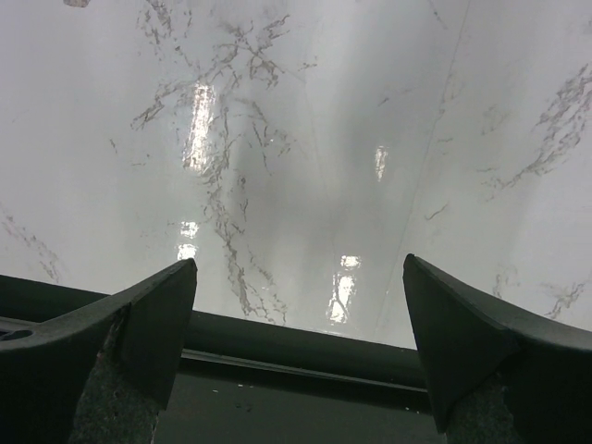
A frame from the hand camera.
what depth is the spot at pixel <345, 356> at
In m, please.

The spot at pixel <345, 356> sits about 0.208 metres away.

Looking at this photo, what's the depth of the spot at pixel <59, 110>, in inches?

I'd say 6.6 inches.

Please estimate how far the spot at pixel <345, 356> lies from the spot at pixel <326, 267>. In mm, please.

Close to 58 millimetres.

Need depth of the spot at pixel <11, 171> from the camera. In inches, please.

About 6.9 inches from the camera.

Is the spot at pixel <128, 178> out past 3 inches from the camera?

Yes.

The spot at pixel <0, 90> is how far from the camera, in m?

Maybe 0.165 metres.

